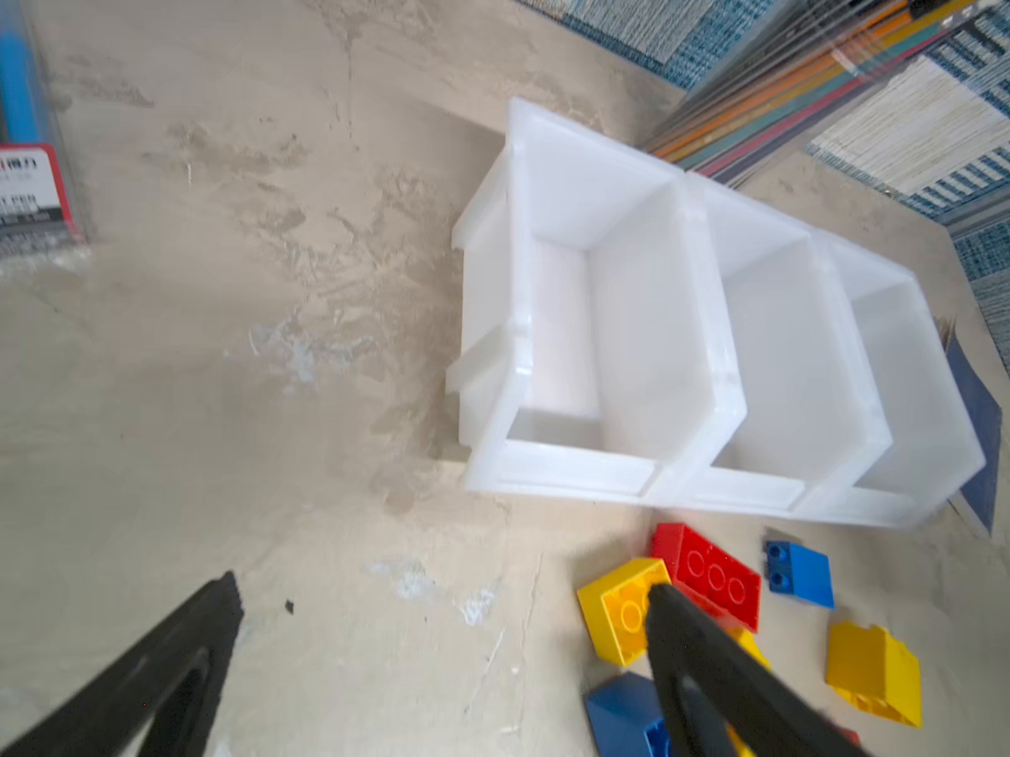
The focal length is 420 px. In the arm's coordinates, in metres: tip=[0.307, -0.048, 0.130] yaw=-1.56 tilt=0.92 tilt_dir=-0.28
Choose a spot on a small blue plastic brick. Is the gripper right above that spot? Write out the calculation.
Small blue plastic brick: at (798, 569)
Spot straight below the gripper: (349, 584)
Gap right in the picture ≈ 0.292 m
Gap up in the picture ≈ 0.003 m
Picture right, in the arm's axes = (cos(yaw), sin(yaw)) = (cos(-1.56), sin(-1.56)) = (0.011, -1.000)
Picture up, in the arm's axes = (-sin(yaw), cos(yaw)) = (1.000, 0.011)
Move = gap right × picture right + gap up × picture up = 0.292 × (0.011, -1.000) + 0.003 × (1.000, 0.011) = (0.006, -0.292) m
New position = tip + move = (0.307, -0.048) + (0.006, -0.292) = (0.313, -0.340) m
Distance to move = √(0.006² + (-0.292)²) = 0.292 m
Lined up (within 0.02 m)? 0.292 ≥ 0.02, so no
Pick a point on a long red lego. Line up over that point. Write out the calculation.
Long red lego: at (710, 576)
Spot straight below the gripper: (349, 584)
Gap right in the picture ≈ 0.207 m
Gap up in the picture ≈ 0.001 m
Picture right, in the arm's axes = (cos(yaw), sin(yaw)) = (cos(-1.56), sin(-1.56)) = (0.011, -1.000)
Picture up, in the arm's axes = (-sin(yaw), cos(yaw)) = (1.000, 0.011)
Move = gap right × picture right + gap up × picture up = 0.207 × (0.011, -1.000) + 0.001 × (1.000, 0.011) = (0.003, -0.207) m
New position = tip + move = (0.307, -0.048) + (0.003, -0.207) = (0.310, -0.255) m
Distance to move = √(0.003² + (-0.207)²) = 0.207 m
Already lined up (within 0.02 m)? 0.207 ≥ 0.02, so no
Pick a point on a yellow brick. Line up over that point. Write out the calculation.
Yellow brick: at (874, 676)
Spot straight below the gripper: (349, 584)
Gap right in the picture ≈ 0.328 m
Gap up in the picture ≈ -0.055 m
Picture right, in the arm's axes = (cos(yaw), sin(yaw)) = (cos(-1.56), sin(-1.56)) = (0.011, -1.000)
Picture up, in the arm's axes = (-sin(yaw), cos(yaw)) = (1.000, 0.011)
Move = gap right × picture right + gap up × picture up = 0.328 × (0.011, -1.000) + (-0.055) × (1.000, 0.011) = (-0.051, -0.329) m
New position = tip + move = (0.307, -0.048) + (-0.051, -0.329) = (0.256, -0.377) m
Distance to move = √((-0.051)² + (-0.329)²) = 0.333 m
Already lined up (within 0.02 m)? 0.333 ≥ 0.02, so no
